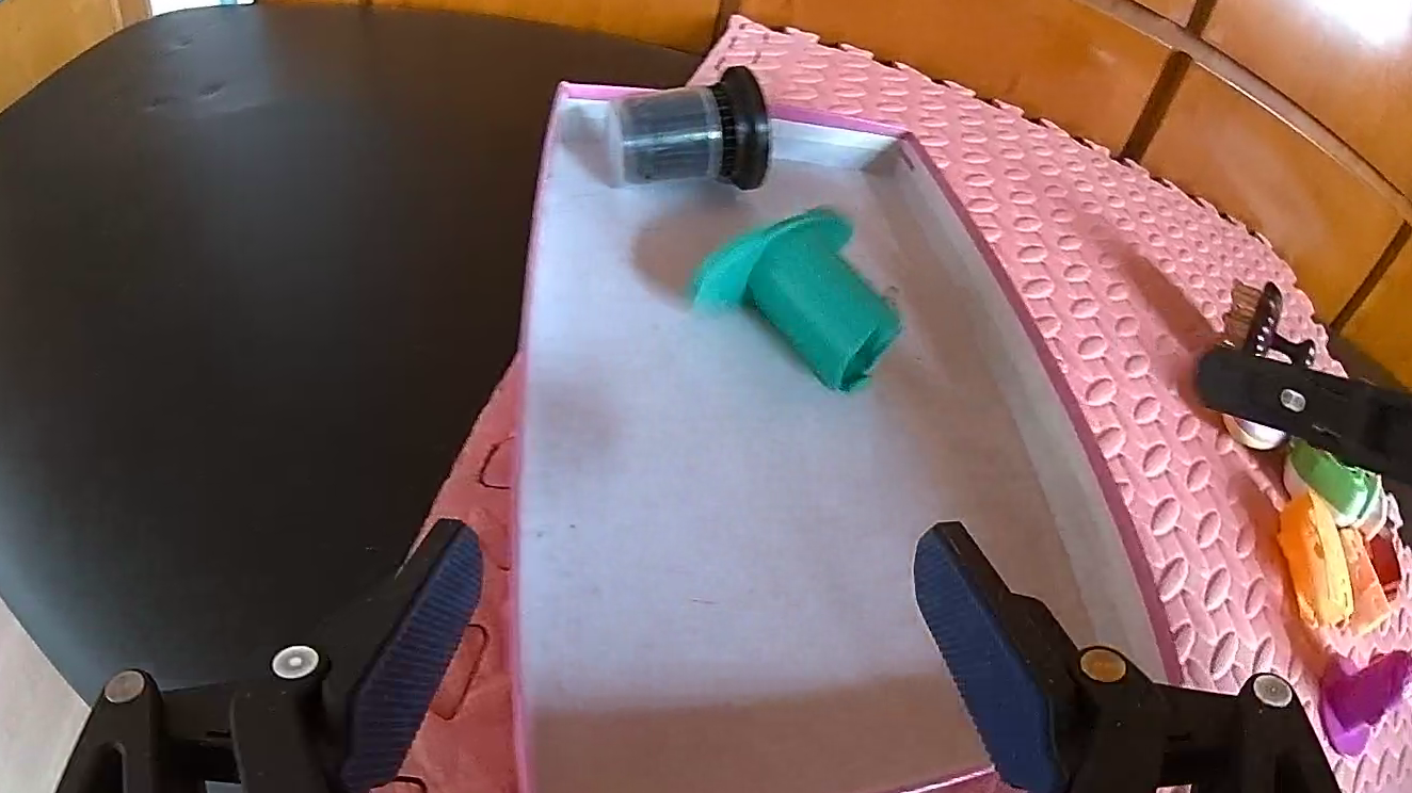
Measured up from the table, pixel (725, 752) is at 2 centimeters.
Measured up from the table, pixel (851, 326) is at 5 centimeters.
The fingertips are 7 centimeters off the table.
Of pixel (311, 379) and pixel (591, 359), pixel (311, 379) is lower.
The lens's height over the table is 19 centimeters.
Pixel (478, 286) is 0 centimeters above the table.
